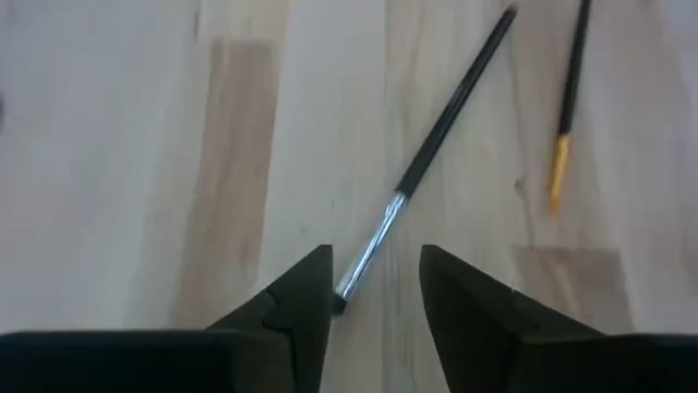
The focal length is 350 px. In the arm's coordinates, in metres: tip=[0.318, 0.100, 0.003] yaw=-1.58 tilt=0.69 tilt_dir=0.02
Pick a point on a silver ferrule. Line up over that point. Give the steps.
Silver ferrule: at (376, 238)
Spot straight below the gripper: (380, 269)
Offset right in the image ≈ -0.001 m
Offset up in the image ≈ 0.011 m
Image right, in the arm's axes = (cos(yaw), sin(yaw)) = (cos(-1.58), sin(-1.58)) = (-0.009, -1.000)
Image up, in the arm's axes = (-sin(yaw), cos(yaw)) = (1.000, -0.009)
Move = offset right * image right + offset up * image up = -0.001 * (-0.009, -1.000) + 0.011 * (1.000, -0.009) = (0.011, 0.001) m
Goal = tip + move = (0.318, 0.100) + (0.011, 0.001) = (0.329, 0.101) m
Length of the move = sqrt(0.011^2 + 0.001^2) = 0.011 m
Already lined up (within 0.02 m)? 0.011 < 0.02, so yes
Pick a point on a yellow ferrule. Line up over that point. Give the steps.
Yellow ferrule: at (561, 162)
Spot straight below the gripper: (380, 269)
Offset right in the image ≈ 0.073 m
Offset up in the image ≈ 0.043 m
Image right, in the arm's axes = (cos(yaw), sin(yaw)) = (cos(-1.58), sin(-1.58)) = (-0.009, -1.000)
Image up, in the arm's axes = (-sin(yaw), cos(yaw)) = (1.000, -0.009)
Move = offset right * image right + offset up * image up = 0.073 * (-0.009, -1.000) + 0.043 * (1.000, -0.009) = (0.042, -0.073) m
Goal = tip + move = (0.318, 0.100) + (0.042, -0.073) = (0.360, 0.027) m
Length of the move = sqrt(0.042^2 + (-0.073)^2) = 0.084 m
Already lined up (within 0.02 m)? 0.084 >= 0.02, so no
